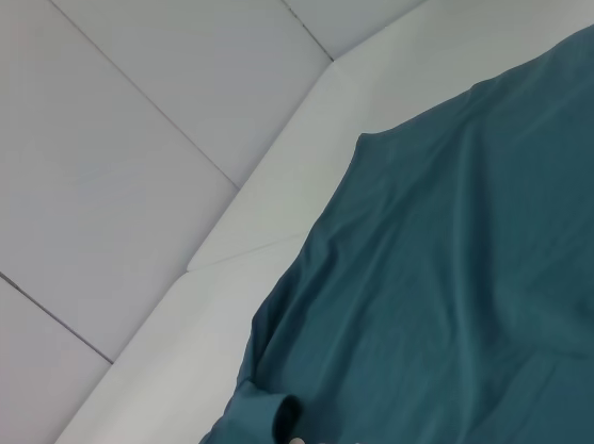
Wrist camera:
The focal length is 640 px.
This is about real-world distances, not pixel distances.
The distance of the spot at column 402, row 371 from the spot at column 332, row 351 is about nine centimetres.
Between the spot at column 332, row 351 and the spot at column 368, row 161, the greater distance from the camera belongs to the spot at column 368, row 161.
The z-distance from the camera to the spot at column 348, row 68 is one hundred twenty-three centimetres.
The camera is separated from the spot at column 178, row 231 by one hundred ten centimetres.
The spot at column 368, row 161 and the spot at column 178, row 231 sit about forty-three centimetres from each other.
